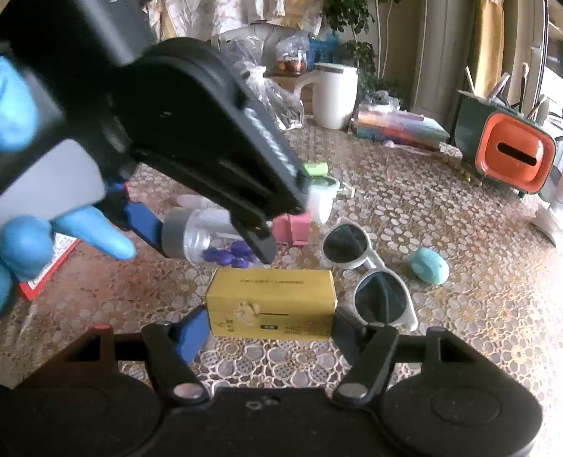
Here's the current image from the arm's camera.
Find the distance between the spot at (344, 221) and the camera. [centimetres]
26 centimetres
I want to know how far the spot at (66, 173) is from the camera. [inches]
3 inches
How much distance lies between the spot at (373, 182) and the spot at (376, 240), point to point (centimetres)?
13 centimetres
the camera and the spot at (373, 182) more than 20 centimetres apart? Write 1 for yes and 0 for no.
1
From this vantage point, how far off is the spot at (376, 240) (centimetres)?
27 centimetres
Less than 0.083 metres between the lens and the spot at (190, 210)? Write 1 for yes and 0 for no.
0
